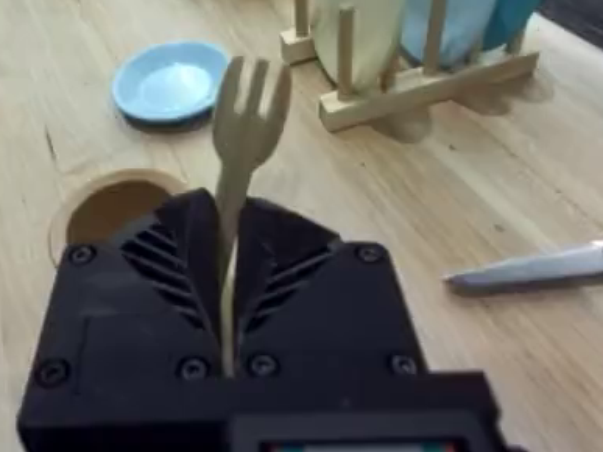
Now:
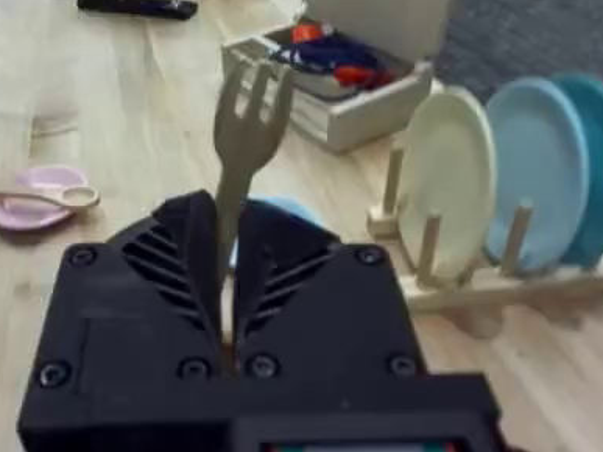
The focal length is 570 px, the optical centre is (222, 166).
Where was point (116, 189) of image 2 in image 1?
[3, 68]
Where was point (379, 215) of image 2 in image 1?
[292, 39]
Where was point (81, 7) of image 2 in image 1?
out of view
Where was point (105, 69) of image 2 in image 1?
out of view
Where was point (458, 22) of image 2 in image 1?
out of view
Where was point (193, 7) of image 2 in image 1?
out of view
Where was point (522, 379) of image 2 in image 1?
[455, 170]
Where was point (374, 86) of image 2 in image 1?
out of view
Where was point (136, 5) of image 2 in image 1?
out of view
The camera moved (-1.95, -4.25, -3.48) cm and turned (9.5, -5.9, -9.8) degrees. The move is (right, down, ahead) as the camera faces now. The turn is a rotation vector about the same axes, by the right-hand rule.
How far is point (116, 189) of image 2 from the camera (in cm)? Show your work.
In image 1: (3, 68)
Lens distortion: small
Without the rotation = (3, 68) rotated by (-9.5, 5.9, 9.8) degrees = (82, 136)
Parallax in y = 136 - 189 = -53 px
Pixels from centre = 136 - 166 = -30 px
Depth = (focal length * move down - pixels from centre * move ahead) / parallax = (570 * (-4.25) - (-30) * (-3.48)) / (-53) = (-2422.5 - 104.4) / (-53) = -2526.9 / (-53) = 47.7 cm
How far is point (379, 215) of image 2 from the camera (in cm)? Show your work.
In image 1: (292, 39)
Lens distortion: small
Without the rotation = (292, 39) rotated by (-9.5, 5.9, 9.8) degrees = (363, 152)
Parallax in y = 152 - 215 = -63 px
Pixels from centre = 152 - 166 = -14 px
Depth = (focal length * move down - pixels from centre * move ahead) / parallax = (570 * (-4.25) - (-14) * (-3.48)) / (-63) = (-2422.5 - 48.72) / (-63) = -2471.22 / (-63) = 39.2 cm
